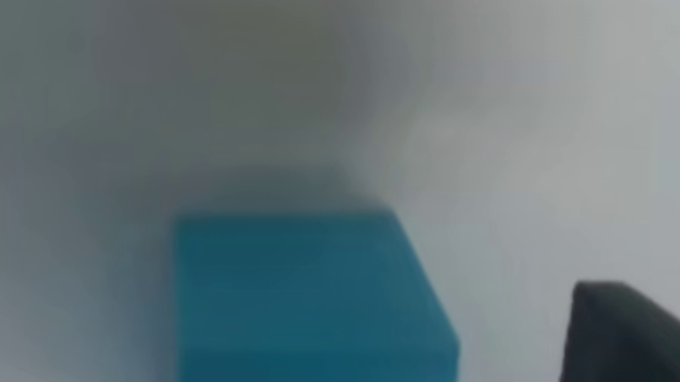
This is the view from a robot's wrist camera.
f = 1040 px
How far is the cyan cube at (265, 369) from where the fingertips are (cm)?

Approximately 1.7 centimeters.

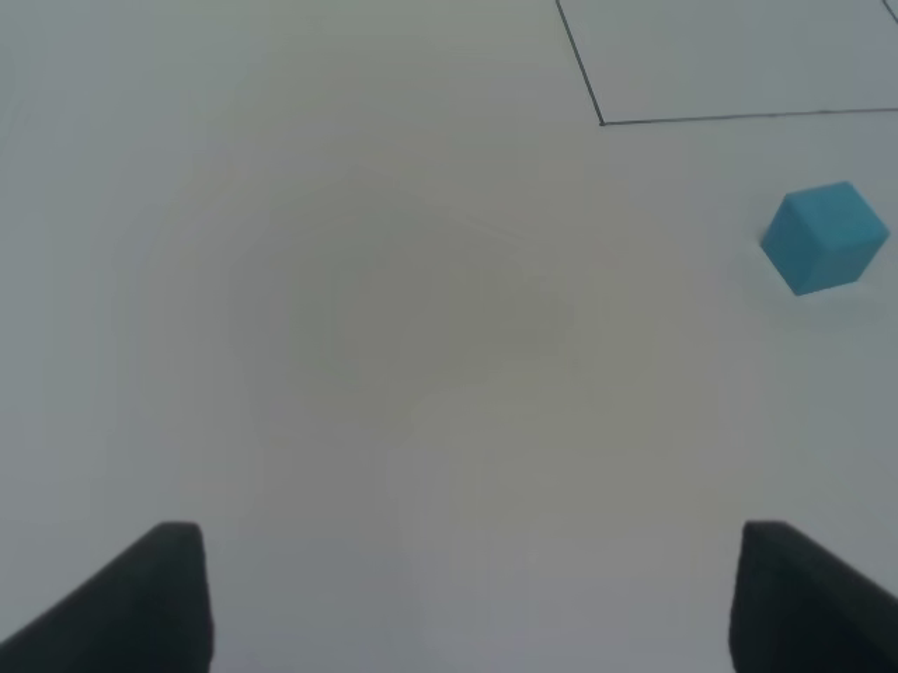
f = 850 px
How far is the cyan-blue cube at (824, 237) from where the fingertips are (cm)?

Approximately 37.2 centimeters.

